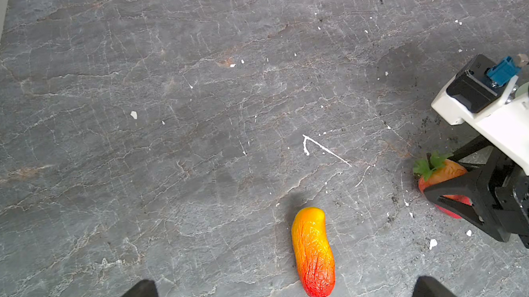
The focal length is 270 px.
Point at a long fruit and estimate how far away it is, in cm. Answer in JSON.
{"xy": [315, 259], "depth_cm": 25.4}
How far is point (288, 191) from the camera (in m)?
0.304
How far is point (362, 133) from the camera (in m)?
0.338
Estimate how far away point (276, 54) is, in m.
0.353
